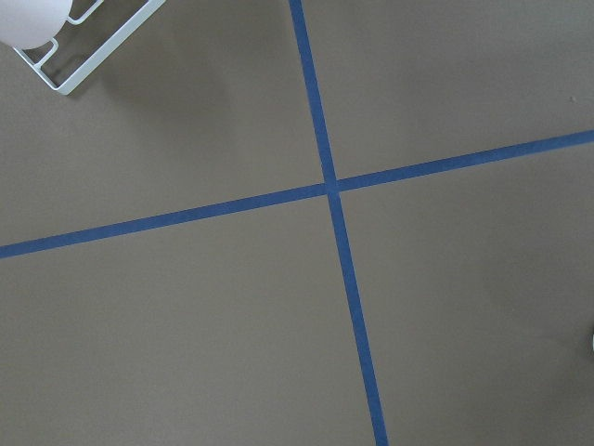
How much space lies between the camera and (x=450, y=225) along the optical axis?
1.154ft

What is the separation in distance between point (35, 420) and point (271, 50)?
0.369m

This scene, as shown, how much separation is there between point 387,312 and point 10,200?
0.330 m

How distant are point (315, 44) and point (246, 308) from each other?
0.226 meters

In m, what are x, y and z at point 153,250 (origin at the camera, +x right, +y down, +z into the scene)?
(-0.120, 0.021, 0.360)

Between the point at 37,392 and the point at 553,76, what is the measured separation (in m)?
0.502

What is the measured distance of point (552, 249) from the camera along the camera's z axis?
0.349 m

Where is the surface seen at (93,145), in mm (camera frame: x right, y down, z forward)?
(-171, -67, 361)

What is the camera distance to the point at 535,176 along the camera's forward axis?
13.77 inches

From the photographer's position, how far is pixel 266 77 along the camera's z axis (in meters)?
0.356

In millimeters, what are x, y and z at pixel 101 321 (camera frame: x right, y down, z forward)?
(-164, 81, 361)

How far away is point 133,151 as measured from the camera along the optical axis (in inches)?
14.18

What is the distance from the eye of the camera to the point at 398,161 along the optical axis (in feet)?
1.158

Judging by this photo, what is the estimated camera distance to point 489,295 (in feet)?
1.152

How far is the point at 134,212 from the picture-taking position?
0.360m

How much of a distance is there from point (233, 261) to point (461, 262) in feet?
0.613

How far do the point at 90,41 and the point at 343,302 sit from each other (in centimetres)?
30.2

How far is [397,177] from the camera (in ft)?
1.158
